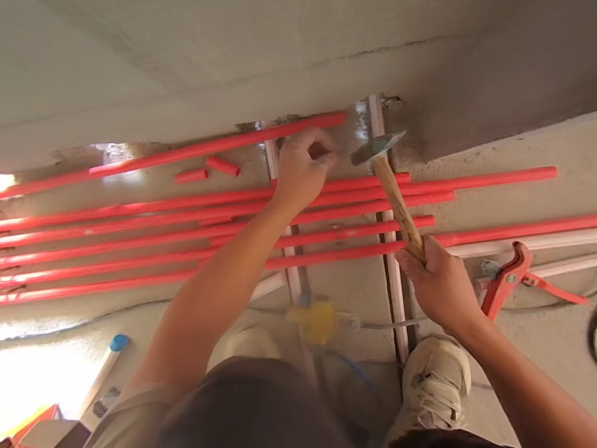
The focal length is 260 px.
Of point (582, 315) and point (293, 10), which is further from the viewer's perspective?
point (582, 315)

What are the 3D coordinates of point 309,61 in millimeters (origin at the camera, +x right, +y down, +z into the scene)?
(11, -163, 259)

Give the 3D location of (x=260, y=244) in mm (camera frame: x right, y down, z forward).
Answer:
(-54, 29, 362)

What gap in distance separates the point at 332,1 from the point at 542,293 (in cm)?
57.9

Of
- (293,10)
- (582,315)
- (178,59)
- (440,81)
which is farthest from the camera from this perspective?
(582,315)

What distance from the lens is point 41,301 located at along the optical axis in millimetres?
552

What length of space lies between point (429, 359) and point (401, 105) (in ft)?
1.469

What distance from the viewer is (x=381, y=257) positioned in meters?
0.494

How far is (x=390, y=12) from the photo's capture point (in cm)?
20.6

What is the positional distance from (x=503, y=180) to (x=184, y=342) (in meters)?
0.523

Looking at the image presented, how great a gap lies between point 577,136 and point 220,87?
57.1 cm

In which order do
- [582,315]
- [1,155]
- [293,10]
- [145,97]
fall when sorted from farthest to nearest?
[582,315]
[1,155]
[145,97]
[293,10]

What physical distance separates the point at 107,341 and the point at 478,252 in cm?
76.1

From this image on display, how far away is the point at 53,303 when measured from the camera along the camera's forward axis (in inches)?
21.83

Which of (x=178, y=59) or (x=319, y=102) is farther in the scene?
(x=319, y=102)

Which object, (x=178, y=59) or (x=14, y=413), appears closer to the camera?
(x=178, y=59)

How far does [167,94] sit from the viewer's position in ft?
0.926

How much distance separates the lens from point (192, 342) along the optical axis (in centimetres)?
31.7

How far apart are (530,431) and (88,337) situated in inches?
30.31

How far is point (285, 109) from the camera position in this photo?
386 millimetres

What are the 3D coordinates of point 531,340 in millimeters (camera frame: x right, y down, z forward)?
(436, 218, 486)

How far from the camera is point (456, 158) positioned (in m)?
0.451

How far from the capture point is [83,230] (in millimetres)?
496
